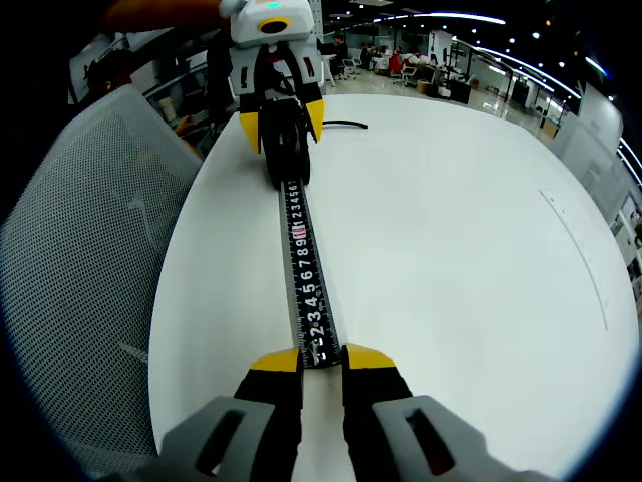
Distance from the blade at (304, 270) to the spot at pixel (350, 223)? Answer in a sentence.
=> A string stretched from the spot at pixel (350, 223) to the blade at (304, 270) would measure 67 mm.
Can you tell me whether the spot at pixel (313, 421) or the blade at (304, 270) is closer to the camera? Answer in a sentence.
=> When the spot at pixel (313, 421) and the blade at (304, 270) are compared by distance to the camera, the closer is the spot at pixel (313, 421).
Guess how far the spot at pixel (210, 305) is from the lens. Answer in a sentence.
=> The photo places the spot at pixel (210, 305) at a depth of 147 mm.
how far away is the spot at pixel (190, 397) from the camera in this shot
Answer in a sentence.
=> From where the picture was taken, the spot at pixel (190, 397) is about 103 mm away.
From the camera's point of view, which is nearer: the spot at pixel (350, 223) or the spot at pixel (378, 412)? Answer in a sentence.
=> Looking at the spot at pixel (350, 223) and the spot at pixel (378, 412), what sits nearer the lens is the spot at pixel (378, 412).
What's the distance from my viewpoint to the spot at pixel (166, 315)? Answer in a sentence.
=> Relative to the camera, the spot at pixel (166, 315) sits at a depth of 140 mm.
